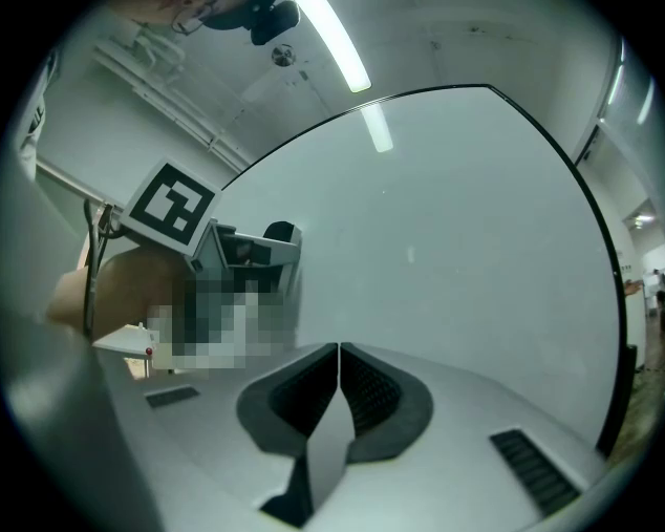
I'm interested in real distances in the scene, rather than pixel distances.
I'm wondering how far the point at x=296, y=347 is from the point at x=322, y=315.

5.7 centimeters

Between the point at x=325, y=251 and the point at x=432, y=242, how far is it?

12.7 centimeters

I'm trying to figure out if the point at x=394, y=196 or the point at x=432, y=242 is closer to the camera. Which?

the point at x=432, y=242

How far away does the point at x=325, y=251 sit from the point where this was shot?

20.7 centimeters

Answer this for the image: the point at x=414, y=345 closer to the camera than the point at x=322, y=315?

yes

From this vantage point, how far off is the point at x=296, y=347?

18.5 centimeters

